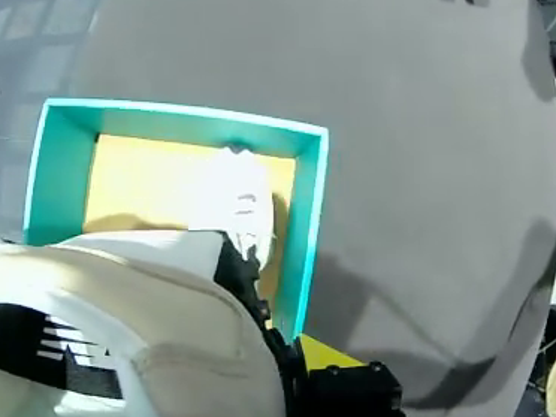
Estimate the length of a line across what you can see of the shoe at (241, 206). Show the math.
Actual size ≈ 8.6 cm
Endpoints: (198, 196), (272, 214)
Size in the image = √((272 - 198)² + (214 - 196)²) = 76 px
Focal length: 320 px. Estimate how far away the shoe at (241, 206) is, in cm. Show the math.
Depth = focal length × actual size / size in the image = 320 × 8.6 / 76 = 36.2 cm
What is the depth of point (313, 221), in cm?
28.8
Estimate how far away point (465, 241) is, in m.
0.468
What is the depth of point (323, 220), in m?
0.433
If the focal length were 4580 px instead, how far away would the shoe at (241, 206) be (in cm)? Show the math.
Depth = focal length × actual size / size in the image = 4580 × 8.6 / 76 = 518.3 cm
